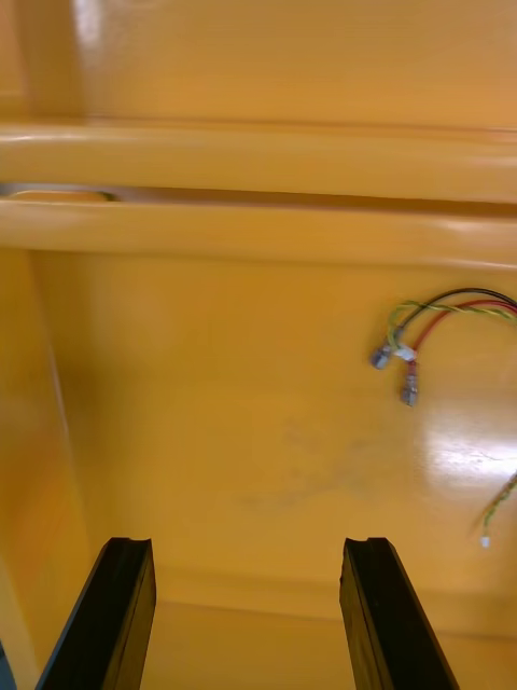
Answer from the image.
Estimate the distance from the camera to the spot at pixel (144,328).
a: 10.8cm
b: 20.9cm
b

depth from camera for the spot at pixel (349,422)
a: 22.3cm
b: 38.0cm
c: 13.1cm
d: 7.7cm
a

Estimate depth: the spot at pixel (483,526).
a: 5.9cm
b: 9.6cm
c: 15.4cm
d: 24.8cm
d

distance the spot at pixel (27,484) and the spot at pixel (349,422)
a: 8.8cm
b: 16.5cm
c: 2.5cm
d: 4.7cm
b

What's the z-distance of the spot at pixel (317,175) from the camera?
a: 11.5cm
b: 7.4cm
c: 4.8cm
a

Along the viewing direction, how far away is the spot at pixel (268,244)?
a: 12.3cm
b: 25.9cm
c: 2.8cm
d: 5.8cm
a

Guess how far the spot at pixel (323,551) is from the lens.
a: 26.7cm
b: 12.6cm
a

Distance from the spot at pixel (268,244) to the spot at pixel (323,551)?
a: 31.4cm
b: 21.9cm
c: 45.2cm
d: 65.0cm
b

